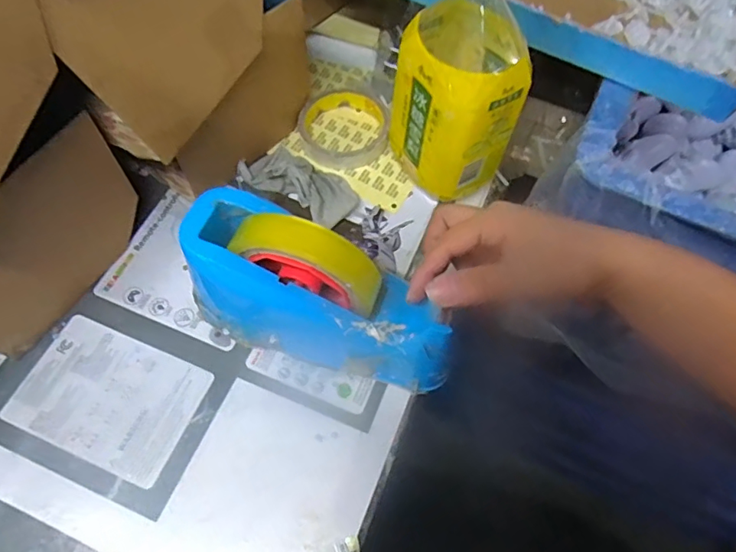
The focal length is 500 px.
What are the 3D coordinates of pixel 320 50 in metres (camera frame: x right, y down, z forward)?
(-0.054, -0.257, 0.571)

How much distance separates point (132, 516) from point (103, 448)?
0.174ft

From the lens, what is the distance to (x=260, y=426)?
1.216 ft

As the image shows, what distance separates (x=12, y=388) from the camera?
37.7 centimetres

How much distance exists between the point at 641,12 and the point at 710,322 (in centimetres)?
29.3

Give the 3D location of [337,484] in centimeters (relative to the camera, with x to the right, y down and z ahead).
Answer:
(-2.2, 14.7, 35.4)

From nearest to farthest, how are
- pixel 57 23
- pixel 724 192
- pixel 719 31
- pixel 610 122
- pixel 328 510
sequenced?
pixel 57 23
pixel 328 510
pixel 610 122
pixel 719 31
pixel 724 192

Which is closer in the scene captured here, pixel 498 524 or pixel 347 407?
pixel 347 407

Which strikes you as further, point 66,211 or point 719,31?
point 719,31

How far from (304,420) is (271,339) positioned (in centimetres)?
6.5

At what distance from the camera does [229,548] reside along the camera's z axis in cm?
33.5

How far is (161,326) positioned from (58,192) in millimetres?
123

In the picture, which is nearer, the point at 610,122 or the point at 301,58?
the point at 610,122

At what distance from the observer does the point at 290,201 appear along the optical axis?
0.465 m

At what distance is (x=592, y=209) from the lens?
387 millimetres

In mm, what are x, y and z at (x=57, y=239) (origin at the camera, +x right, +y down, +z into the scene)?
(-235, -28, 380)

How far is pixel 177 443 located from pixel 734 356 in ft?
1.208

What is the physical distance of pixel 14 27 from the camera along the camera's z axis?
25.8cm

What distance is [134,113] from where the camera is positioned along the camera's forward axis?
324 mm

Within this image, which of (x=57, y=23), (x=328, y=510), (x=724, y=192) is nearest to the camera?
(x=57, y=23)

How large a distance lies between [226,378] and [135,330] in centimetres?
8.7

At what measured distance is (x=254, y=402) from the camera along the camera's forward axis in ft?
1.242

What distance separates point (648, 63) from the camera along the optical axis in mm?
384
